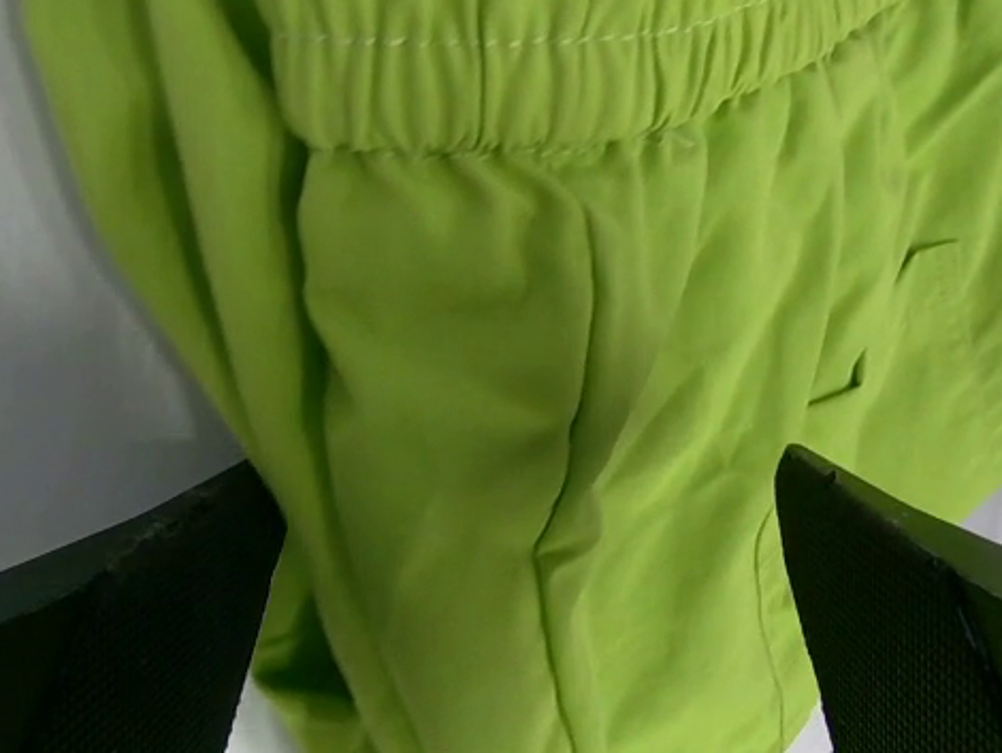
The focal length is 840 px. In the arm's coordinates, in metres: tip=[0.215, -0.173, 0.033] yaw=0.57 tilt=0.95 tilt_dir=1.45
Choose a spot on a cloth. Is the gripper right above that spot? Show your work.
Cloth: pixel (542, 188)
Spot straight below the gripper: (505, 455)
Gap right in the picture ≈ -0.009 m (measured in the arm's xy plane; from this camera angle, the point appears right of the landing spot)
Gap up in the picture ≈ 0.047 m
Picture right, in the arm's axes = (cos(yaw), sin(yaw)) = (cos(0.57), sin(0.57)) = (0.842, 0.540)
Picture up, in the arm's axes = (-sin(yaw), cos(yaw)) = (-0.540, 0.842)
Move = gap right * picture right + gap up * picture up = -0.009 * (0.842, 0.540) + 0.047 * (-0.540, 0.842) = (-0.033, 0.035) m
Target = tip + move = (0.215, -0.173) + (-0.033, 0.035) = (0.182, -0.138) m
Length of the move = sqrt((-0.033)^2 + 0.035^2) = 0.048 m
Lined up (within 0.02 m)? 0.048 >= 0.02, so no
